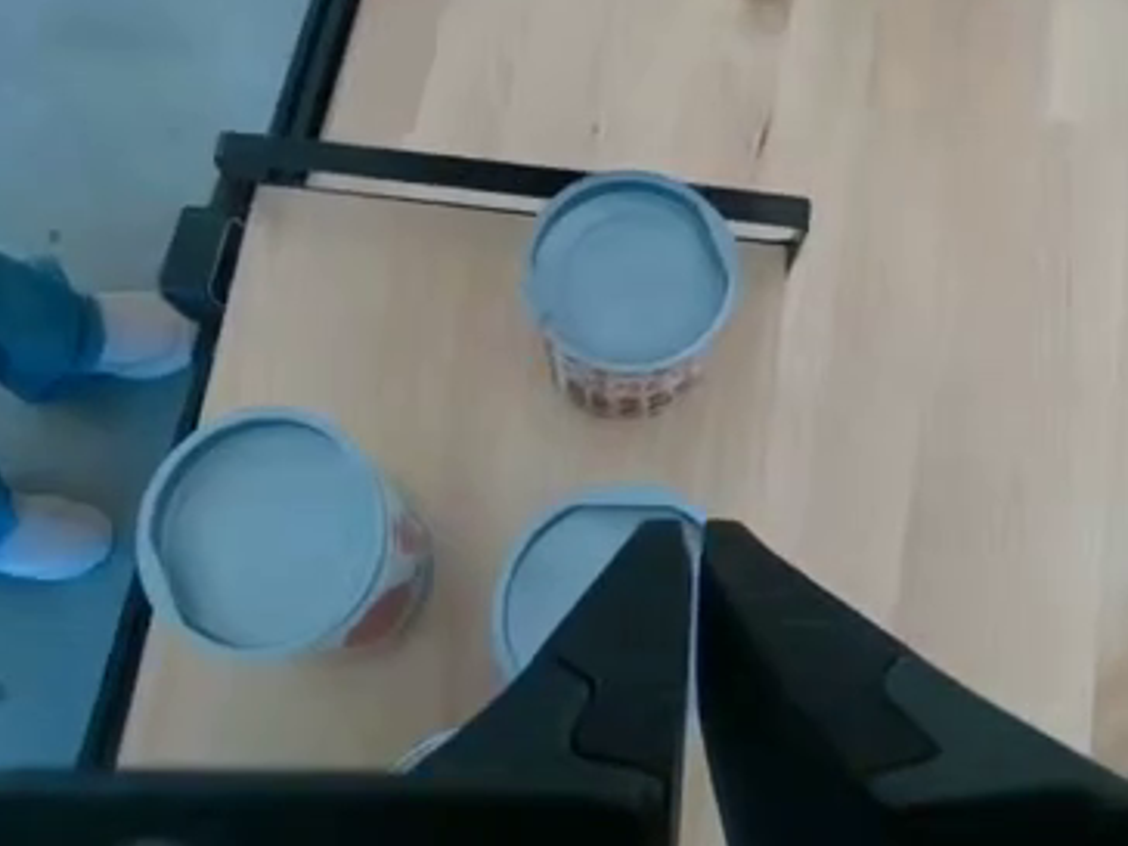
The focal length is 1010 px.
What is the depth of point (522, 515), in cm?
34.0
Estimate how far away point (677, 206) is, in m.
0.307
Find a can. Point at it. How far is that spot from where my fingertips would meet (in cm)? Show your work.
Where the fingertips would meet: pixel (674, 586), depth: about 10.9 cm
Can: pixel (283, 540), depth: about 26.6 cm
Ahead = object depth - fingertip depth = 26.6 - 10.9 = 15.7 cm
Right of the fingertips: about -8.8 cm
Down from the fingertips: about 1.5 cm
Total distance = sqrt(ahead^2 + right^2 + down^2) = sqrt(15.7^2 + (-8.8)^2 + 1.5^2) = 18.1 cm
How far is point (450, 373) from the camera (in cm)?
35.3
